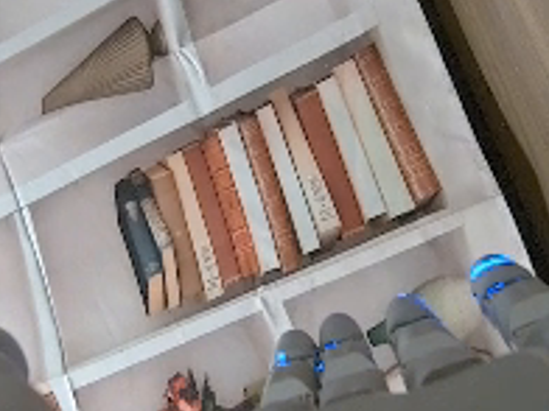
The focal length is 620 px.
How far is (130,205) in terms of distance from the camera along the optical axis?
1.783 feet

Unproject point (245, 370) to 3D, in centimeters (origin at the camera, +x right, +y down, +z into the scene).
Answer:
(-2.7, 12.5, 50.4)

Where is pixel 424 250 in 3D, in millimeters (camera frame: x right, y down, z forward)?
(108, 32, 484)

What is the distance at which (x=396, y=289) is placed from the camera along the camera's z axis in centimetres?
48.8

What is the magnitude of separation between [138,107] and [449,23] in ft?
0.881

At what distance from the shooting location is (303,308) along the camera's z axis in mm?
497

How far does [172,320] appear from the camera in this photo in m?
0.514

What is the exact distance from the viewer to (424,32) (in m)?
0.515

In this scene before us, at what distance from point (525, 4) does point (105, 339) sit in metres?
0.386

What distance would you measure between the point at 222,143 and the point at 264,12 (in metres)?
0.109

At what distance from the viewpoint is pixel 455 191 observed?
0.484 meters

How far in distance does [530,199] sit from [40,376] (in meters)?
0.421

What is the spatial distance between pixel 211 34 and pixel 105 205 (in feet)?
0.554

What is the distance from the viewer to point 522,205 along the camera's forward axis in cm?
50.3

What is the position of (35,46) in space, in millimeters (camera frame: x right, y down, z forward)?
(-241, -146, 598)

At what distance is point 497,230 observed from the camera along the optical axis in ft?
1.536

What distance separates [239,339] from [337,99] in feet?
0.650

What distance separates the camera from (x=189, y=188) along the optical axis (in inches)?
21.12
